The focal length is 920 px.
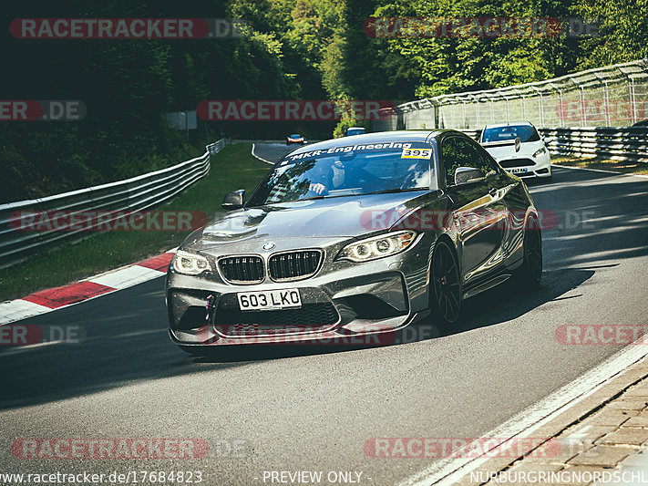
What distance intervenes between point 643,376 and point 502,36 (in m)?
68.7

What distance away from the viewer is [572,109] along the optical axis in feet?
119

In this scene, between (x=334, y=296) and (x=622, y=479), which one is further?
(x=334, y=296)

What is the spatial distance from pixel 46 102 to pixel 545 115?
69.6 ft

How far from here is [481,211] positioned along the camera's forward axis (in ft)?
25.7

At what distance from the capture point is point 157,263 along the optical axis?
1397cm

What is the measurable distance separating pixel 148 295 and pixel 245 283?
4.52 meters

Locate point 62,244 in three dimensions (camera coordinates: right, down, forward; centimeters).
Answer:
(-456, 3, 1593)

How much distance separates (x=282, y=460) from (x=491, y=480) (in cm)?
105

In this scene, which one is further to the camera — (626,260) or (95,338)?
(626,260)

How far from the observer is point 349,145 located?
8.15m

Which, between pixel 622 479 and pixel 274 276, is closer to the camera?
pixel 622 479

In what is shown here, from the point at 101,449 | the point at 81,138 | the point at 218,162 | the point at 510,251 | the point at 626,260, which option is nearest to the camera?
the point at 101,449

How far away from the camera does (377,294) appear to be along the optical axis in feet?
20.7

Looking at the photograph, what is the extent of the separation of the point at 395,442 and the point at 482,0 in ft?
240

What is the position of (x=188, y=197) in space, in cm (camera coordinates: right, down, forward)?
(-404, -136, 2725)

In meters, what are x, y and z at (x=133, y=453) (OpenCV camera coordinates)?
(-0.98, 1.08, 4.69)

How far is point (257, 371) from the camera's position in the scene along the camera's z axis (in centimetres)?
636

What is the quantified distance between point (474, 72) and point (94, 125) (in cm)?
4698

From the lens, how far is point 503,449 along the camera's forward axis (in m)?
4.20

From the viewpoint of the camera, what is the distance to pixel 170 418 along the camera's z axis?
5.31 meters

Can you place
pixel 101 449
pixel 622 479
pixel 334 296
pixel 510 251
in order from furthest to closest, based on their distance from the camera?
pixel 510 251, pixel 334 296, pixel 101 449, pixel 622 479

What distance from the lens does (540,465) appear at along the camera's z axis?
3.89m
